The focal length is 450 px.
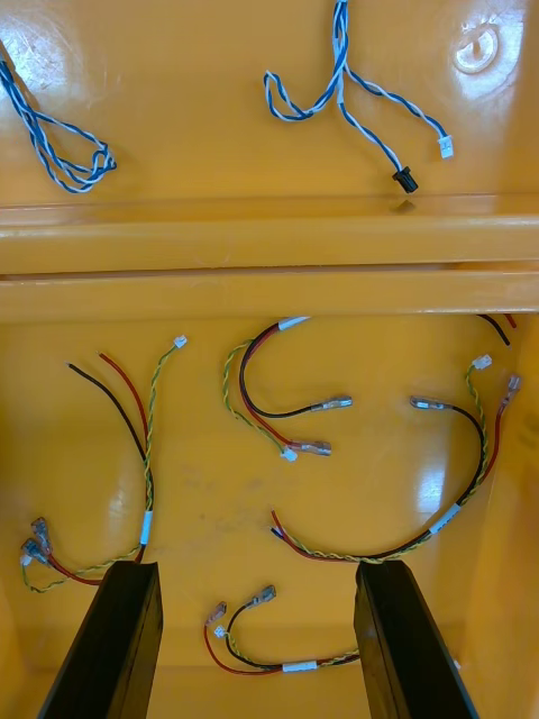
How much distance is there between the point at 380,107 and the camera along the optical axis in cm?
18.3

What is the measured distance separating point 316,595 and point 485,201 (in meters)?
0.246

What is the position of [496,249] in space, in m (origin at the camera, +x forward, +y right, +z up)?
(0.142, 0.077, 0.035)

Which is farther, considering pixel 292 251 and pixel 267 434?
pixel 267 434

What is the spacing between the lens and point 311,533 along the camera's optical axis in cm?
26.3

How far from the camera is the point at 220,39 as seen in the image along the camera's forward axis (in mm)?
174

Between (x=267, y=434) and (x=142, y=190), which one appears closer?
(x=142, y=190)

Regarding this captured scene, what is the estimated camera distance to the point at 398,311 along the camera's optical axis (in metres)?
0.150

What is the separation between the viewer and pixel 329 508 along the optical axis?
0.841 feet

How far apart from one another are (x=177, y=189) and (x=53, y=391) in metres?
0.121

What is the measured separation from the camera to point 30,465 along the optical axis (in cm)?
24.5

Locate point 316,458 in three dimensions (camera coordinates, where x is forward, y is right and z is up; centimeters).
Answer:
(24.4, 3.1, -5.5)

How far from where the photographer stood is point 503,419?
0.774 ft

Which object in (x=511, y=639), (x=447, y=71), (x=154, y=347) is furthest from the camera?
(x=511, y=639)

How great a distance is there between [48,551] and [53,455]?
66 mm

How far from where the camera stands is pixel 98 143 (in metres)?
0.187

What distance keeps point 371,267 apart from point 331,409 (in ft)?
0.342

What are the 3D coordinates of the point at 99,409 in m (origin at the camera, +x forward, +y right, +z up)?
(0.233, -0.084, -0.027)

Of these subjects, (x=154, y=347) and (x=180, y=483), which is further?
(x=180, y=483)

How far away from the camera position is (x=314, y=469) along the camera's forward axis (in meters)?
0.246

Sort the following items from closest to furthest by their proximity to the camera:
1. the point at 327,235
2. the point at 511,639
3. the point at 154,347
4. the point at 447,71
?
the point at 327,235 < the point at 447,71 < the point at 154,347 < the point at 511,639

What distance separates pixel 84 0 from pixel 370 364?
0.642ft

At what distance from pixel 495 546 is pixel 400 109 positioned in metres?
0.239
